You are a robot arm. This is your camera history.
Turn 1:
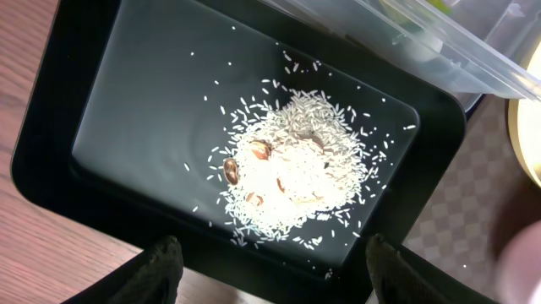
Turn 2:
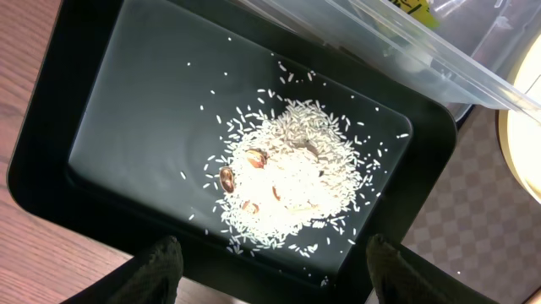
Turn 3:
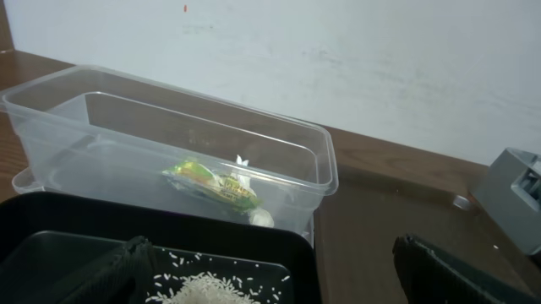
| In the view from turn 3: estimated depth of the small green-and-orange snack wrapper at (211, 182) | 10 inches |
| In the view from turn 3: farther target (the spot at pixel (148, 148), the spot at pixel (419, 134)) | the spot at pixel (419, 134) |
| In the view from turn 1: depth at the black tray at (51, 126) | 8 inches |
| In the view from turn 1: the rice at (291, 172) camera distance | 8 inches |
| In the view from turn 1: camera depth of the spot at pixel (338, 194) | 9 inches |
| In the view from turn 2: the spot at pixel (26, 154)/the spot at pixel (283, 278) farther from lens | the spot at pixel (283, 278) |
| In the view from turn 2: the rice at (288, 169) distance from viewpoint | 8 inches |
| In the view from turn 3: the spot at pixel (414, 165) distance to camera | 22 inches |
